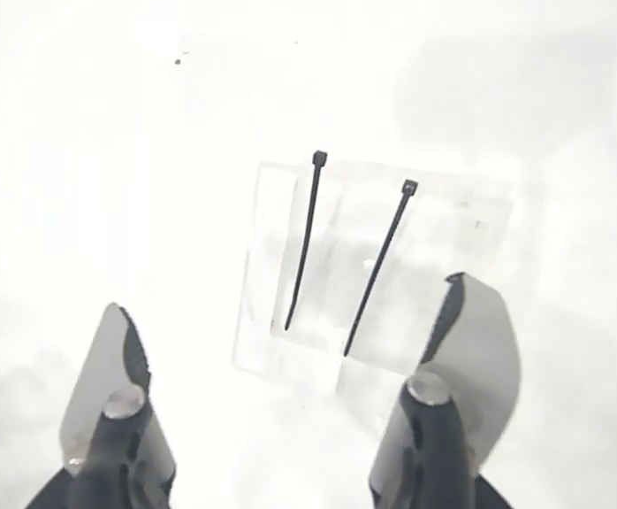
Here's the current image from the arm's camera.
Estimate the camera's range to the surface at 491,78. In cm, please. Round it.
17 centimeters
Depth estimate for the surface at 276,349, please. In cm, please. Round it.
21 centimeters
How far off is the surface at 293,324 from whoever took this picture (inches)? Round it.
8 inches
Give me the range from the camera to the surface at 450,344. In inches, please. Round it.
3 inches
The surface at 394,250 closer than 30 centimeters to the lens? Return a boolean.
true
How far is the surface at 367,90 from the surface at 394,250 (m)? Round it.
0.07 meters
